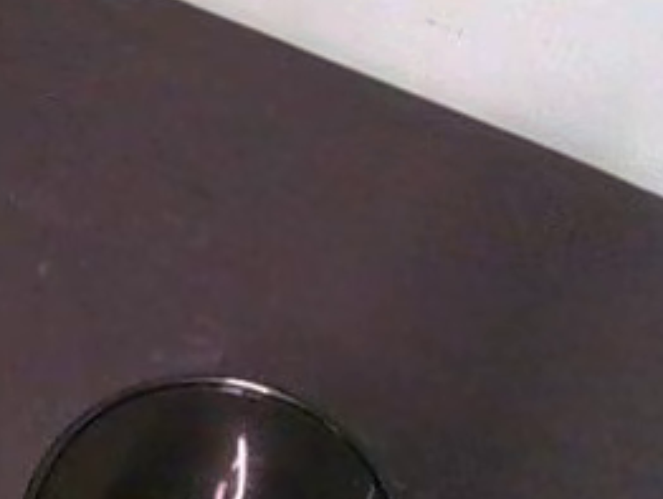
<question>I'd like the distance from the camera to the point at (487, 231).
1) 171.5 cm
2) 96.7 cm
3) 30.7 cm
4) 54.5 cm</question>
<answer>3) 30.7 cm</answer>
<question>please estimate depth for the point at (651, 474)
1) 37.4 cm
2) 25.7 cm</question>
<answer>2) 25.7 cm</answer>
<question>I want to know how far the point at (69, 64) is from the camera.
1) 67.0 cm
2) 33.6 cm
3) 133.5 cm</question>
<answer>2) 33.6 cm</answer>
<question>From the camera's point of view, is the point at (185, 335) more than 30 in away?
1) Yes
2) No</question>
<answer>2) No</answer>
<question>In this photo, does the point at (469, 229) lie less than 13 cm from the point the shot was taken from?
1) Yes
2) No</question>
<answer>2) No</answer>
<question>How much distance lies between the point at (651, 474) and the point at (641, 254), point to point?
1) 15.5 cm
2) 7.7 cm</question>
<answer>2) 7.7 cm</answer>
